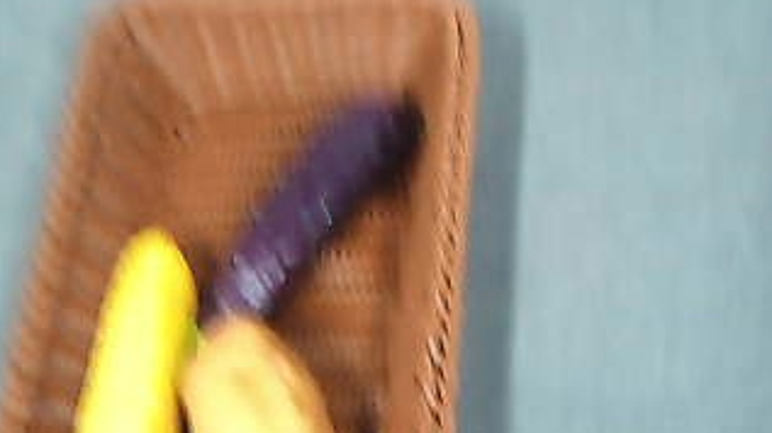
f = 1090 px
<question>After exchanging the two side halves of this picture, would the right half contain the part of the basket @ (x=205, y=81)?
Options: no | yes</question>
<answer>yes</answer>
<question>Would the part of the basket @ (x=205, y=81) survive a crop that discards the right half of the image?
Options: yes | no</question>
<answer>yes</answer>
